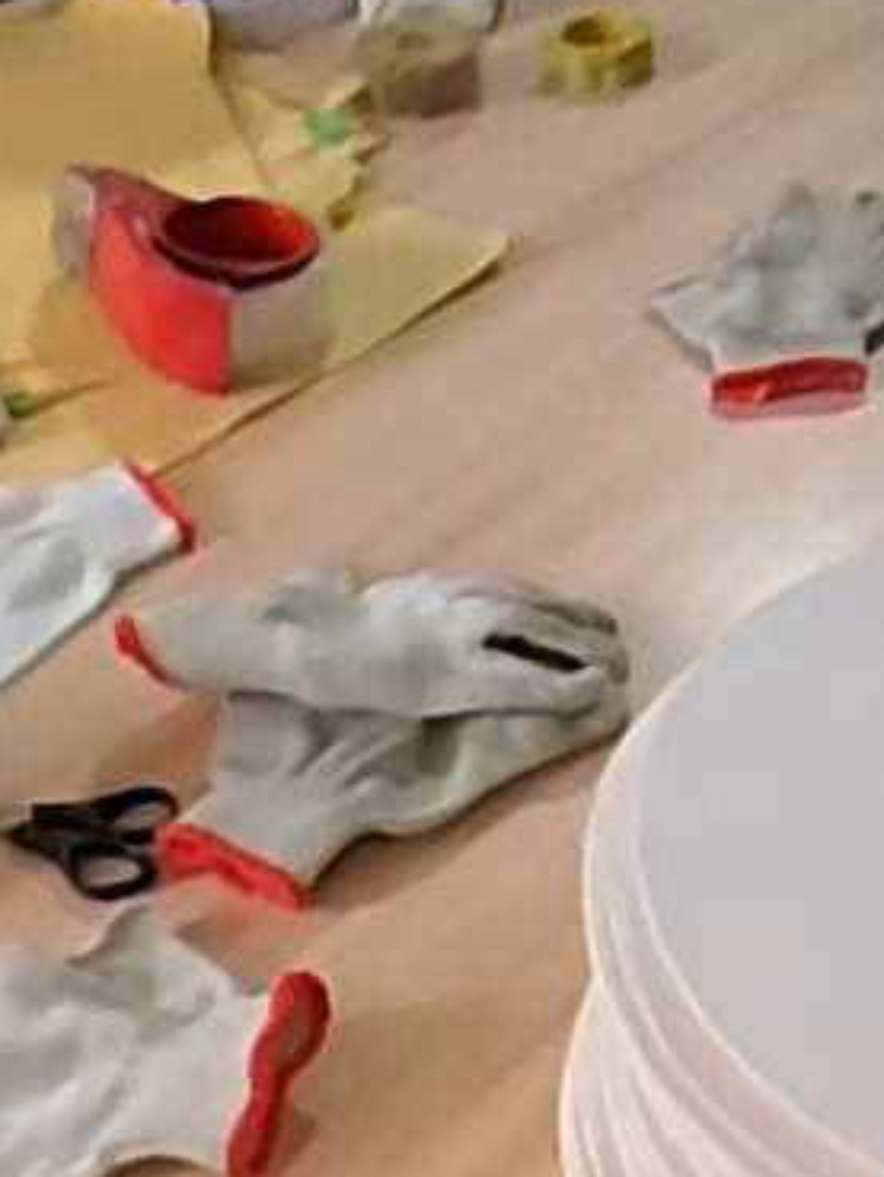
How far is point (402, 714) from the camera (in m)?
0.756
